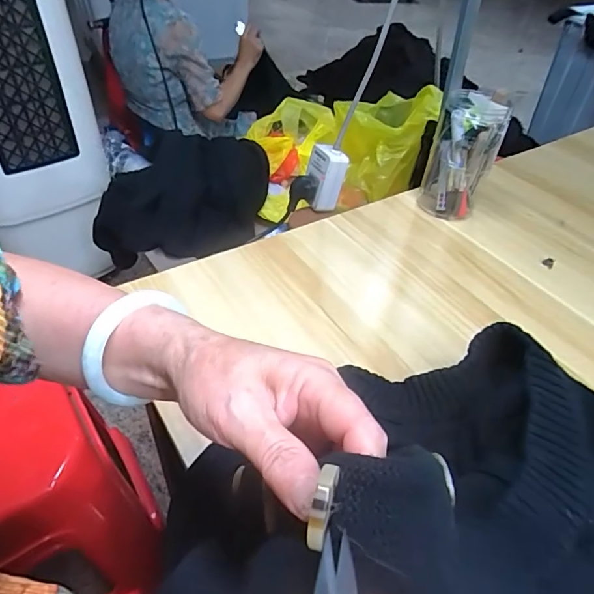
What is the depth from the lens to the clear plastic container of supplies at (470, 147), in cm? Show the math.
Edge pixels: (485, 91), (446, 219)
Actual size across the view ≈ 18.4 cm
Size in the image = √((485 - 446)² + (219 - 91)²) = 134 px
Focal length ≈ 450 px
Distance from the camera = focal length × actual size / size in the image = 450 × 18.4 / 134 = 61.8 cm
